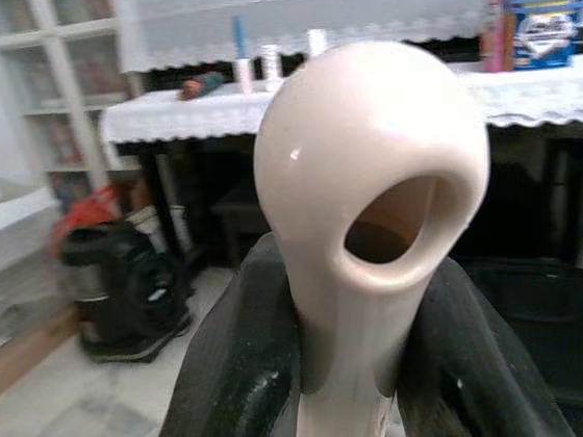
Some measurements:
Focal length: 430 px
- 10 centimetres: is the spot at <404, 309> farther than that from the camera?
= no
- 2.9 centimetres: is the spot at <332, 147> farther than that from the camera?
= yes
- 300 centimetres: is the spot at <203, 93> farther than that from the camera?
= no
